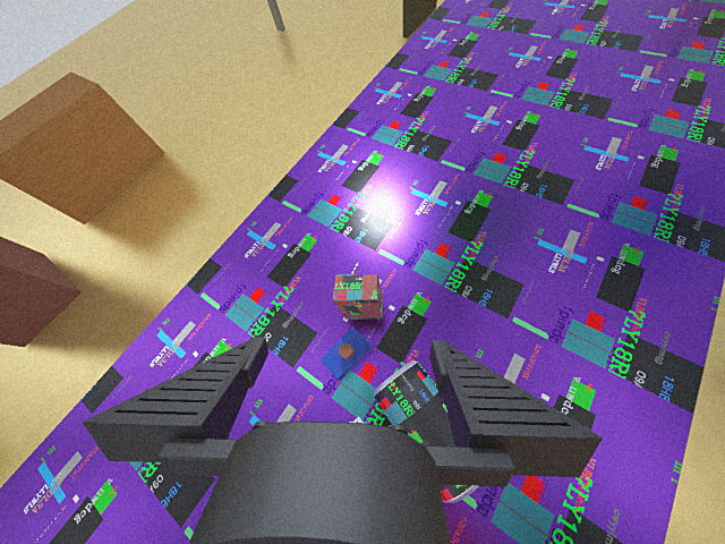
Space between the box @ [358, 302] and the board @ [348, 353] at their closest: 1.5 cm
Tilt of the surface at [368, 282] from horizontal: 0°
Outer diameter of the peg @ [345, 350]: 1.7 cm
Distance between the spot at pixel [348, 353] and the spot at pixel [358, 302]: 6.9 cm
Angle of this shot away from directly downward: 26°
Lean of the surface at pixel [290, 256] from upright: 90°
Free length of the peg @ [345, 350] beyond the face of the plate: 1.8 cm
